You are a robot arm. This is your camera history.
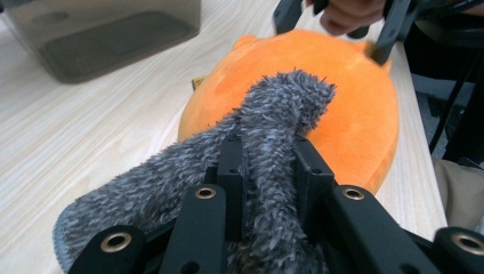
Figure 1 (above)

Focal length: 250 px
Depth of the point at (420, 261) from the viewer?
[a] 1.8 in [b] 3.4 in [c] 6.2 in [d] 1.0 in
a
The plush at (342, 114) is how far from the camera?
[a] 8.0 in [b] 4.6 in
b
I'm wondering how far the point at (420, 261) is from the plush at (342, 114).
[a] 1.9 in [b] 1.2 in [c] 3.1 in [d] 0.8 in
c
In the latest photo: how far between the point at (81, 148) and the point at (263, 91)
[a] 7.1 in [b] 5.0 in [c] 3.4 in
a
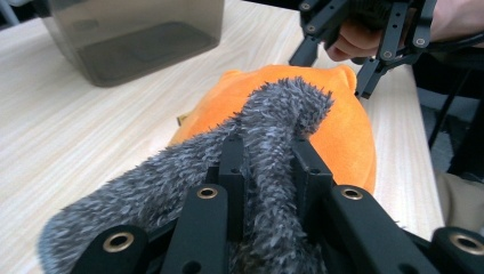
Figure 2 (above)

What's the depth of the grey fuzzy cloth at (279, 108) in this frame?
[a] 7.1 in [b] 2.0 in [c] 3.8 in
c
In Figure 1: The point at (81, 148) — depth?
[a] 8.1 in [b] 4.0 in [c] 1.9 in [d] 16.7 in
a
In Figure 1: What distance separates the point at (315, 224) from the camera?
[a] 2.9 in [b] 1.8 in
a
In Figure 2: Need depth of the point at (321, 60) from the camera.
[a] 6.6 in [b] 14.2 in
b
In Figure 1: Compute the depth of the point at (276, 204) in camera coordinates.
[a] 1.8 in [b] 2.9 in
b
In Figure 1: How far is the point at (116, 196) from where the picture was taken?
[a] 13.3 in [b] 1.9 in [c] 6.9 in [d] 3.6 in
d
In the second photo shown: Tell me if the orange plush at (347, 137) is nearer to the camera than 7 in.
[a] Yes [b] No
a
